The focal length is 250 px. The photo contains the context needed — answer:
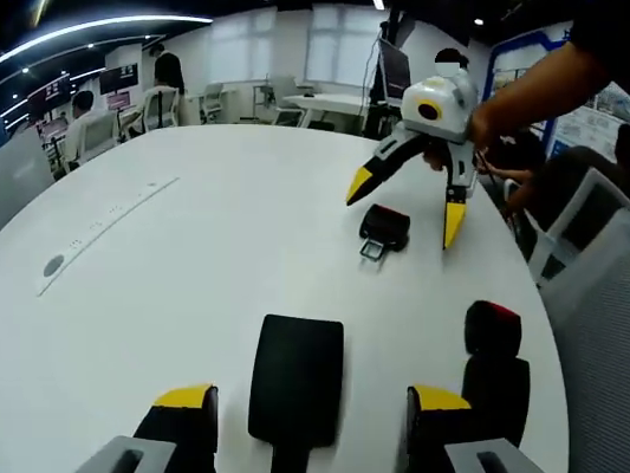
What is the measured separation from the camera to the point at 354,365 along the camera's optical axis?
15.0 centimetres

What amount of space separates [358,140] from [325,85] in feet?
11.130

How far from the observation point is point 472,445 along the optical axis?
45mm

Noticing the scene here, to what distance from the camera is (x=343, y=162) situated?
0.464 metres

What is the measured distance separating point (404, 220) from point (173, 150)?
0.565 m

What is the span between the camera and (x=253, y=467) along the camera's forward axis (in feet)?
0.292

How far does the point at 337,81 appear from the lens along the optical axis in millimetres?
3277

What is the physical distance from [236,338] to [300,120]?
2.095 meters

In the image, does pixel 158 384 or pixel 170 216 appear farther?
pixel 170 216

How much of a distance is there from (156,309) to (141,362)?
0.050 metres

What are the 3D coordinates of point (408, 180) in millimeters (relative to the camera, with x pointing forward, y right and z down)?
(427, 169, -105)

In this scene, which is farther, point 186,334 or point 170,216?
point 170,216

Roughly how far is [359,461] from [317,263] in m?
0.170

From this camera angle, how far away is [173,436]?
0.053 metres

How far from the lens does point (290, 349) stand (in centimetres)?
12.7

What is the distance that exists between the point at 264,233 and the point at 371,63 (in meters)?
3.702

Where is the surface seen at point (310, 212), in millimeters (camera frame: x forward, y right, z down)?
(303, -6, -29)

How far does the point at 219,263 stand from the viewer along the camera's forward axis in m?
0.221

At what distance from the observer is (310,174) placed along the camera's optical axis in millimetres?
401

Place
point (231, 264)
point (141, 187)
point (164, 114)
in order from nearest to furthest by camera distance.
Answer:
1. point (231, 264)
2. point (141, 187)
3. point (164, 114)

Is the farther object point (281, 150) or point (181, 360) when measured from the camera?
point (281, 150)

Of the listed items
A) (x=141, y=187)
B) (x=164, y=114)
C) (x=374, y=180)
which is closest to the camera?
(x=374, y=180)

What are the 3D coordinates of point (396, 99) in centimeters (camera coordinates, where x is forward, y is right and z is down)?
(68.4, 25.8, -44.2)
